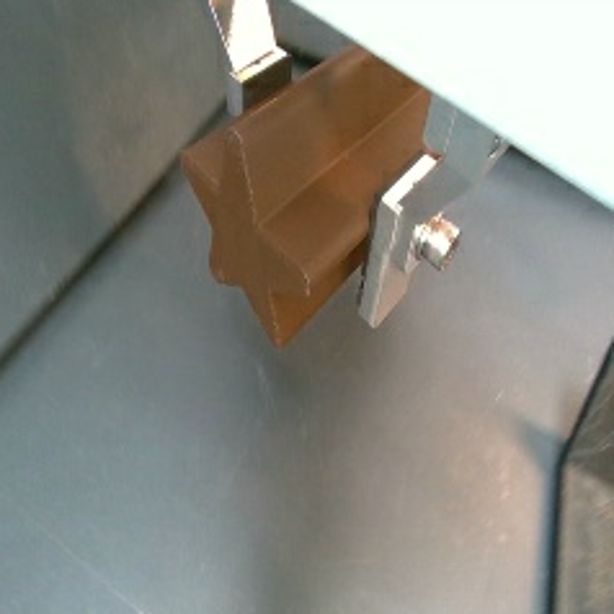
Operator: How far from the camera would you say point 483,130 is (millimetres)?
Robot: 95 millimetres.
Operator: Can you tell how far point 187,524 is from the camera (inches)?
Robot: 5.4 inches.
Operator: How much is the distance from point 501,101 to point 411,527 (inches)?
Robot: 4.5 inches.
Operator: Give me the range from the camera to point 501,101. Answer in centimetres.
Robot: 6.7 centimetres.
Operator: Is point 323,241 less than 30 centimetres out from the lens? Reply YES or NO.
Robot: YES.
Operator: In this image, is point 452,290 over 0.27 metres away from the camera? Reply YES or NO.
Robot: NO.
